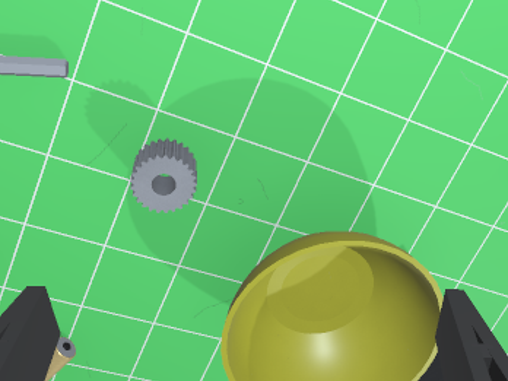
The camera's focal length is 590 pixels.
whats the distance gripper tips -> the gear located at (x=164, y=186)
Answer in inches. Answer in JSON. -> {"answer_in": 6.9}
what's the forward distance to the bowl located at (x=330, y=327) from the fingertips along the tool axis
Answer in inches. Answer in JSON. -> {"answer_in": 5.8}
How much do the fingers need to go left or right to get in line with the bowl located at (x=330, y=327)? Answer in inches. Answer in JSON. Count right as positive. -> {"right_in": 1.3}
